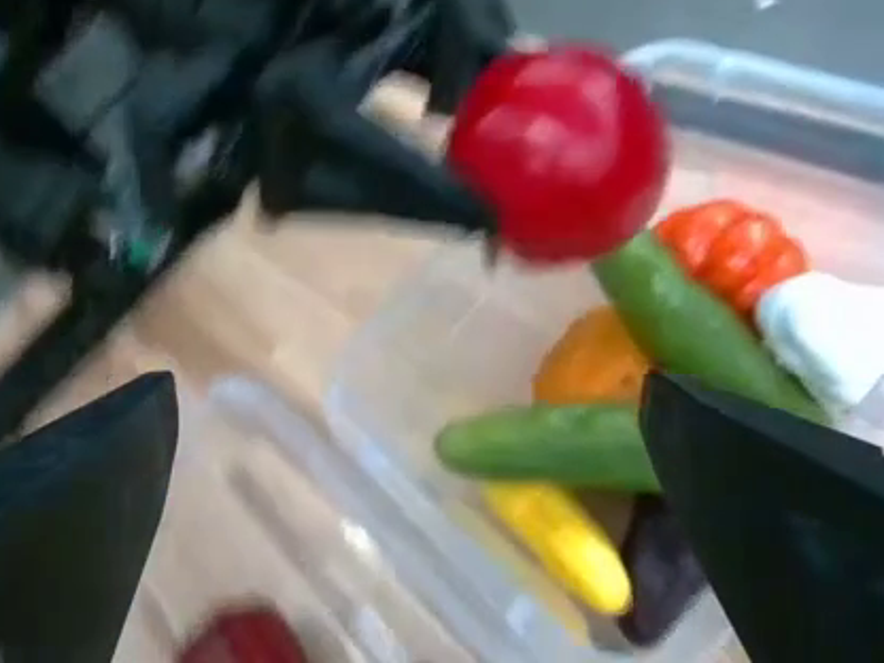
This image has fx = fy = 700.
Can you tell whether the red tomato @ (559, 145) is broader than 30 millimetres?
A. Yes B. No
A
